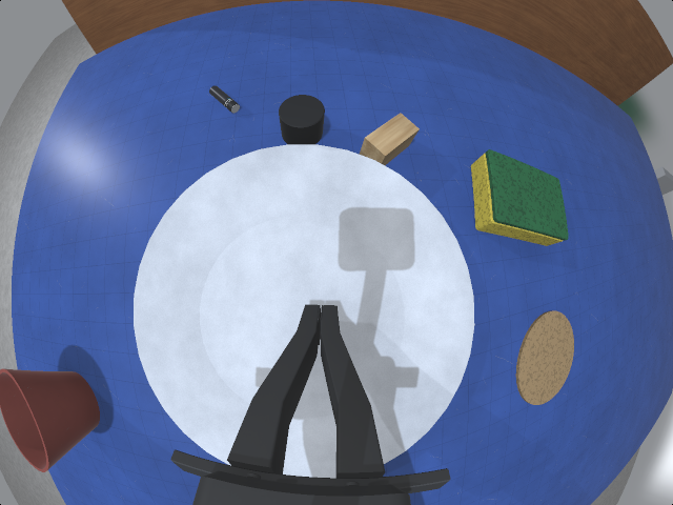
Say the depth of the plate at (283, 259).
1. 2.3 cm
2. 18.8 cm
3. 4.6 cm
4. 9.3 cm
Answer:
2.
What's the z-distance of the battery at (224, 99) from the camera?
1. 32.0 cm
2. 20.3 cm
Answer:
2.
Judge whether the block at (389, 139) lies more than 40 cm away from the camera.
1. No
2. Yes
Answer:
1.
Need depth of the coaster at (545, 358) from the camera.
1. 13.6 cm
2. 19.4 cm
Answer:
2.
What's the length of the vector from the sponge at (517, 200) to the cylinder at (302, 120)?
1. 9.1 cm
2. 4.3 cm
3. 19.3 cm
Answer:
3.
Guess how far the spot at (326, 148) is from the lens.
1. 19.6 cm
2. 11.8 cm
Answer:
1.
closer to camera: the spot at (260, 42) or the cylinder at (302, 120)?
1. the cylinder at (302, 120)
2. the spot at (260, 42)
Answer:
1.
Need depth of the sponge at (517, 200) from the camera.
1. 36.1 cm
2. 18.7 cm
Answer:
2.
